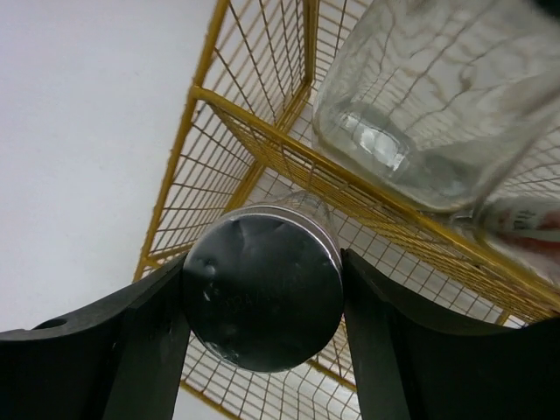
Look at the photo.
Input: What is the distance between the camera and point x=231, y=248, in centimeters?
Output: Point x=231, y=248 sits about 11.2 cm away.
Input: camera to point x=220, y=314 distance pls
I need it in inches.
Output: I'd estimate 4.5 in.
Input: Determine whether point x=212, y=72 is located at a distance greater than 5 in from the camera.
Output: yes
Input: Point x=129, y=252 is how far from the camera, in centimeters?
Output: Point x=129, y=252 sits about 32.8 cm away.
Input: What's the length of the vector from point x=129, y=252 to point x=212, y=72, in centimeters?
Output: Somewhere around 18.6 cm.
